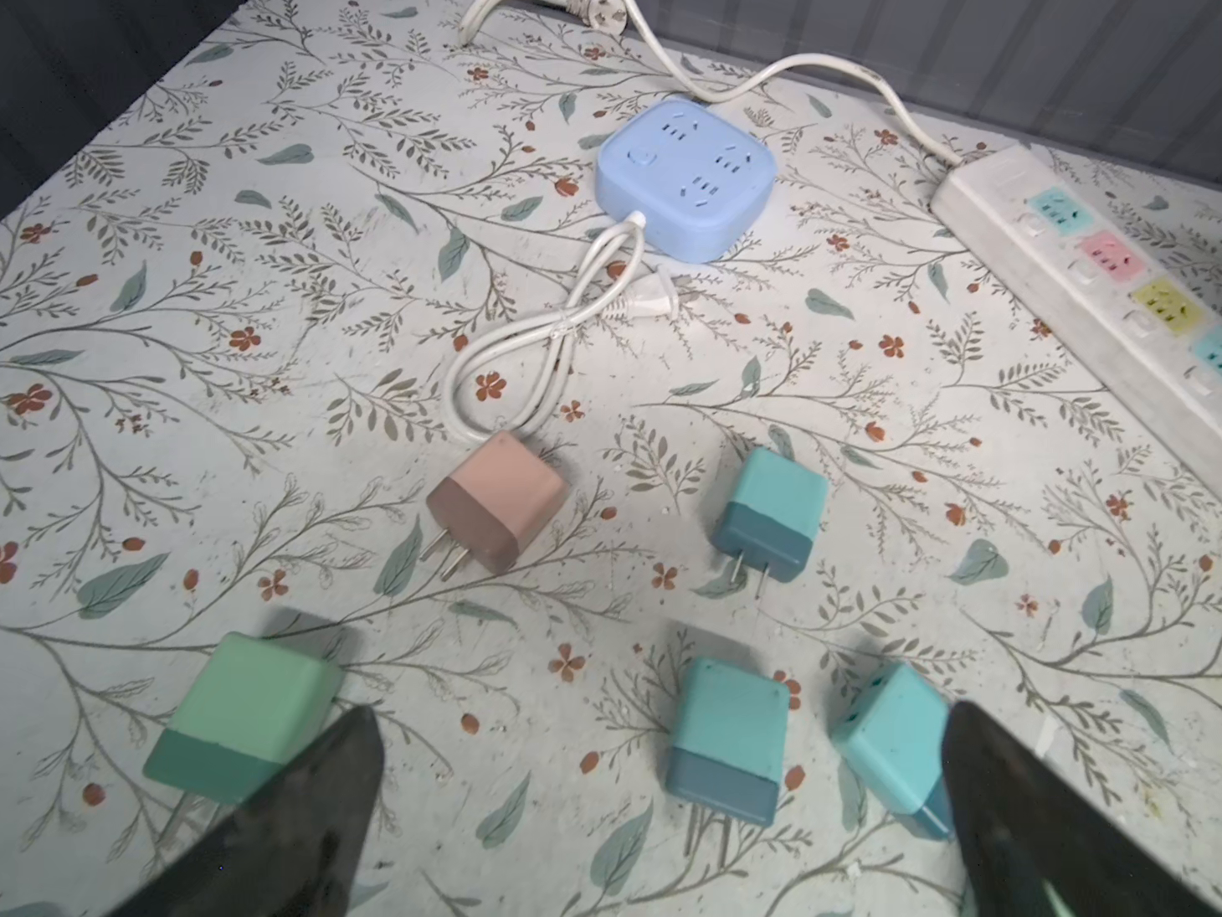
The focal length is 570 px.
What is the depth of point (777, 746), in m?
0.21
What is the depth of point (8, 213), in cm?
34.5
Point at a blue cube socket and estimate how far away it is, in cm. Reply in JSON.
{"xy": [768, 528], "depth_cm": 25.1}
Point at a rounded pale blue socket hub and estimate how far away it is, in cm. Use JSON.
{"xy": [685, 168], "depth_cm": 35.2}
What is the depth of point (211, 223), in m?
0.33
